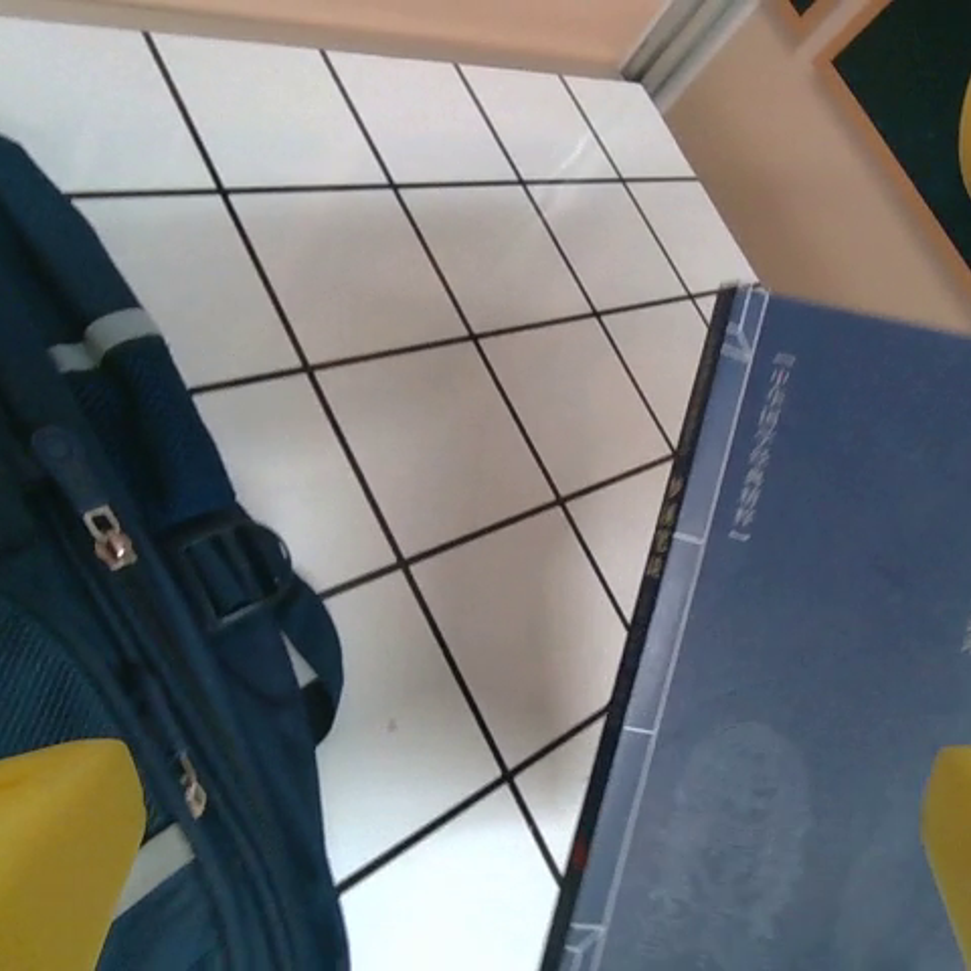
If the robot kept only the left half of the image, would the zipper near [55, 446] still be visible?
yes
Would pushing the zipper near [55, 446] toward the gripper mean moving it rightward in the camera's view?
yes
